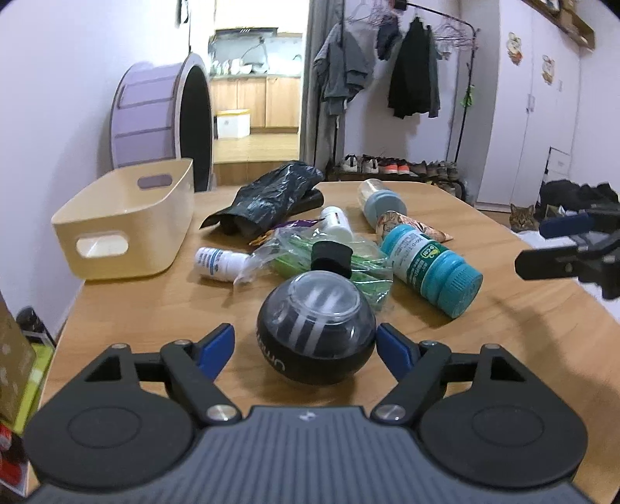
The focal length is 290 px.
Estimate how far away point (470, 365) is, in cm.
8.5
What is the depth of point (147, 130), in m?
0.823
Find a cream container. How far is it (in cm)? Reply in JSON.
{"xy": [128, 217], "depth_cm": 20.7}
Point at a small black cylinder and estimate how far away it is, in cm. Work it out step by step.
Pixel: (331, 256)
Edges: (310, 253), (351, 262)
Size in pixels = √((351 - 310)² + (262 - 253)²) = 42 px
Physical size ≈ 2.9 cm
Depth = focal length · physical size / size in pixels = 290 · 2.9 / 42 = 20.0 cm
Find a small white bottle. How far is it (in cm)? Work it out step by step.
Pixel: (219, 264)
Edges: (218, 280), (223, 249)
Size in pixels = √((223 - 218)² + (280 - 249)²) = 31 px
Physical size ≈ 2.6 cm
Depth = focal length · physical size / size in pixels = 290 · 2.6 / 31 = 24.3 cm
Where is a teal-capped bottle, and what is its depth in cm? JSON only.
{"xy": [430, 266], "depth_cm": 21.2}
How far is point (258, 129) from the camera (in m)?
3.119
